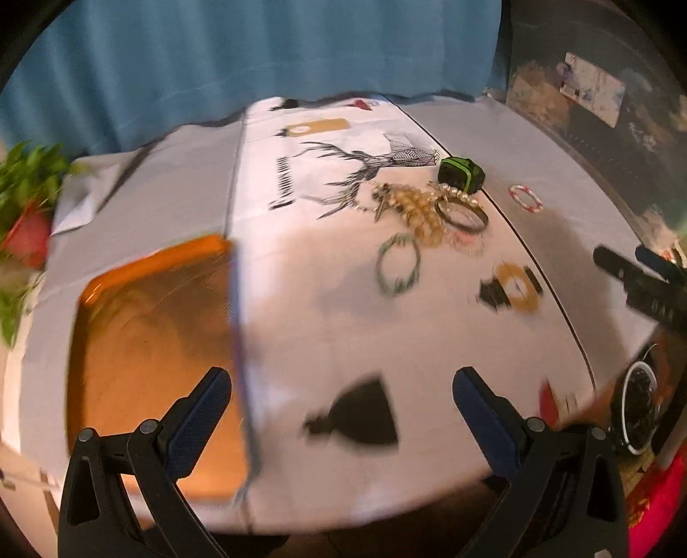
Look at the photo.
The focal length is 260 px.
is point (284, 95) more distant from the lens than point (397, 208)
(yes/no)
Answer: yes
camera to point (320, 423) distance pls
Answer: 168 millimeters
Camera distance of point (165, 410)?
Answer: 171 millimeters
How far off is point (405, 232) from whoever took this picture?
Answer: 254 millimeters
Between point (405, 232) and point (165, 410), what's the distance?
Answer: 279 millimeters
